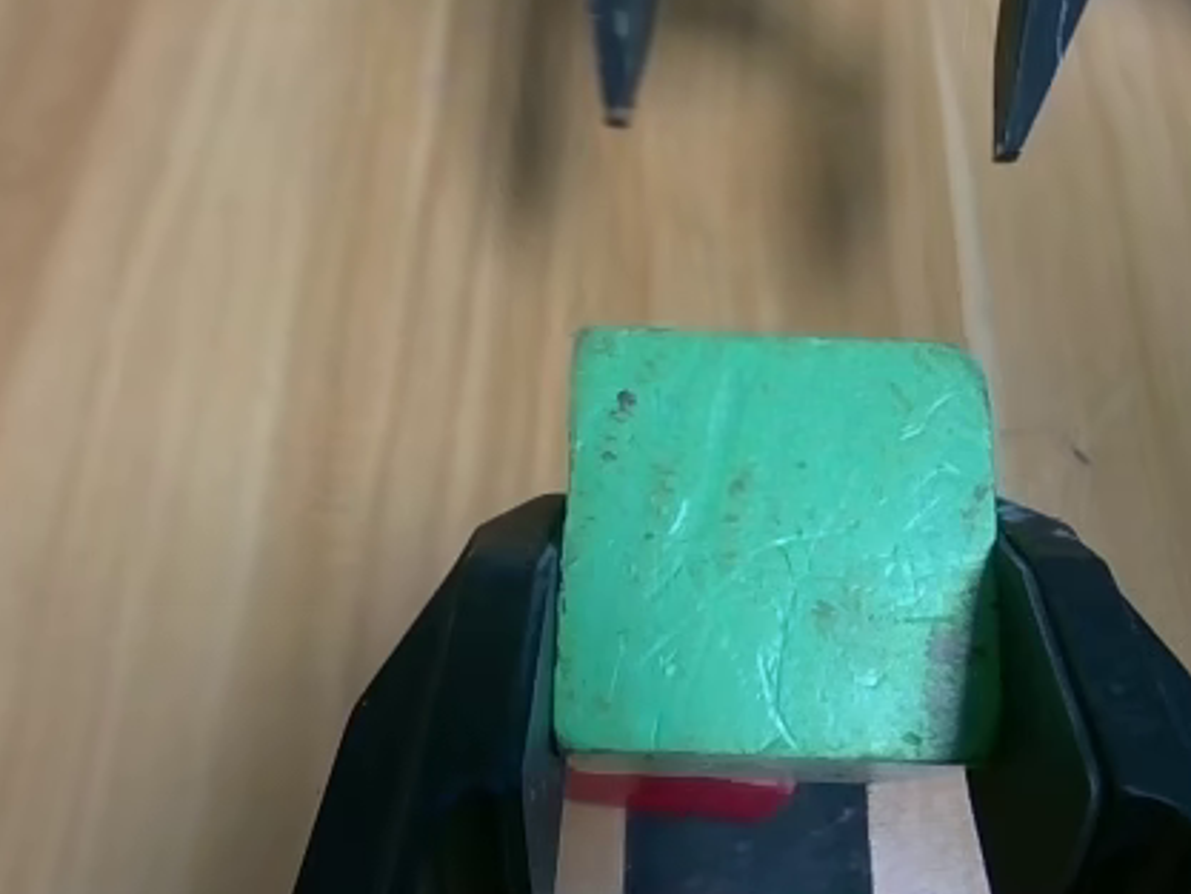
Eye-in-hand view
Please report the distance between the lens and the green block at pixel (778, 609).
10.8 cm

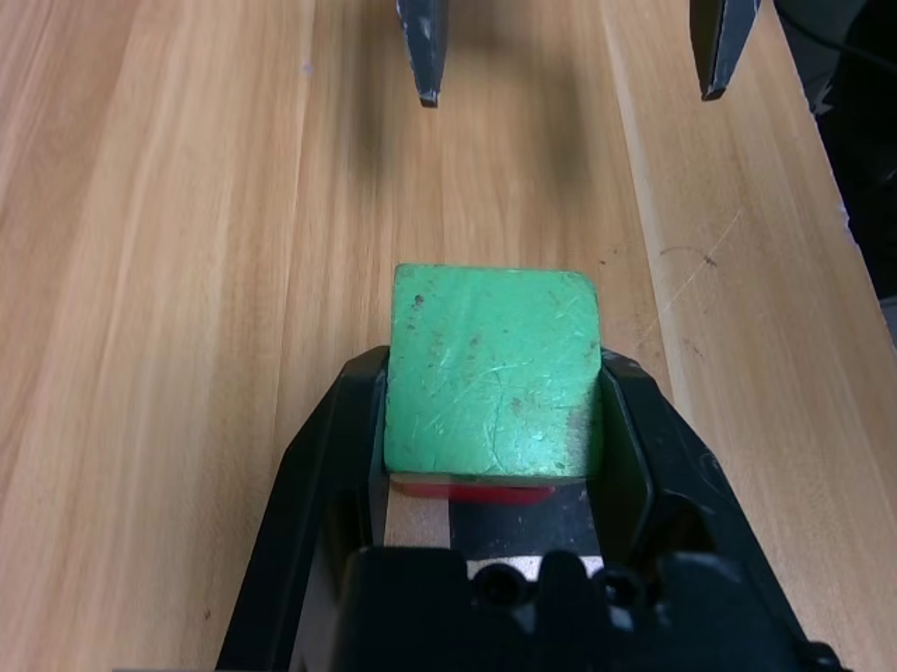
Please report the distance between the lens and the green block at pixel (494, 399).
10.7 cm

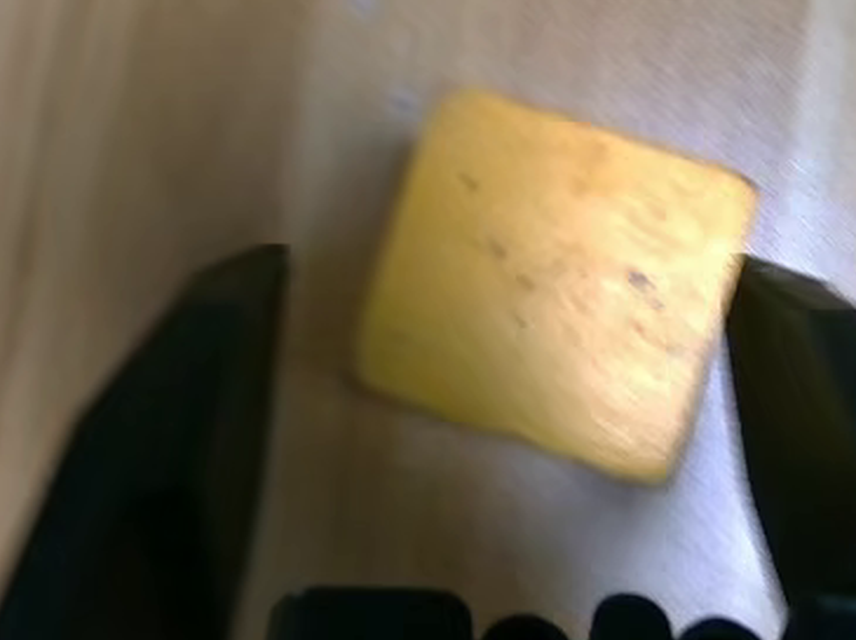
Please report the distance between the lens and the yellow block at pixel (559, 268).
9.3 cm

